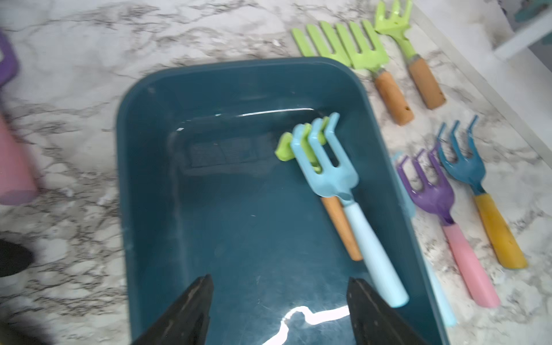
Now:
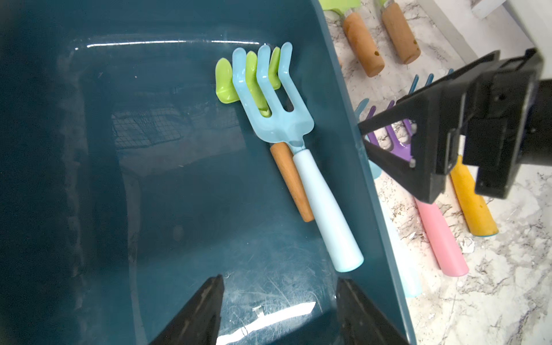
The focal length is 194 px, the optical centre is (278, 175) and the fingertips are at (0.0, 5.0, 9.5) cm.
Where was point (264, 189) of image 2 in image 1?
[318, 233]
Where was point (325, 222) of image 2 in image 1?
[374, 265]
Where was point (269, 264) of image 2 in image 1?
[324, 295]
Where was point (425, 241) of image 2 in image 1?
[457, 273]
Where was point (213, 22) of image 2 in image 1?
[275, 96]
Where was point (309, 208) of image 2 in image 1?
[358, 251]
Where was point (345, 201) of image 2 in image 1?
[388, 242]
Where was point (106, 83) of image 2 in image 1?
[197, 151]
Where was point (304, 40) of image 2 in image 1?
[348, 107]
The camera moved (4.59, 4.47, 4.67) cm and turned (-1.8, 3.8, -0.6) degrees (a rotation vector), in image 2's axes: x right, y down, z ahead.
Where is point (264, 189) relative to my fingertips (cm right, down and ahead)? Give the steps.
Match in image 1: (318, 233)
Lens distortion: small
Corrected for the turn = (318, 233) rotated by (1.8, -3.8, 0.6) degrees = (304, 226)
Shift in x = 304 - 264 = 40 px
Pixels from centre = 304 - 278 = 26 px
Depth = (focal length × move right - pixels from centre × move ahead) / shift = (194 × 4.59 - 26 × 4.67) / 40 = (890.46 - 121.42) / 40 = 769.04 / 40 = 19.2 cm
Right of the camera = (x - centre x) × depth / focal length = (264 - 278) × 19.2 / 194 = -1.4 cm
Down from the camera = (y - centre y) × depth / focal length = (189 - 175) × 19.2 / 194 = 1.4 cm
From the fingertips = (right, down, depth) - fingertips = (-1.4, 1.4, 19.2) - (0.0, 5.0, 9.5) = (-1.4, -3.6, 9.7) cm
Would closing now pinch that exact spot? no
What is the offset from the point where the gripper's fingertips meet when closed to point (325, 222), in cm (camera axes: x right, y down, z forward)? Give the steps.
Match in image 1: (374, 265)
Lens distortion: small, but non-square pixels can throw off triangulation
Estimated depth ≈ 16.4 cm
Right of the camera ≈ 4.0 cm
Down from the camera ≈ 3.7 cm
From the fingertips = (right, down, depth) - fingertips = (4.0, 3.7, 16.4) - (0.0, 5.0, 9.5) = (4.0, -1.3, 6.9) cm
Would closing now pinch that exact spot? no
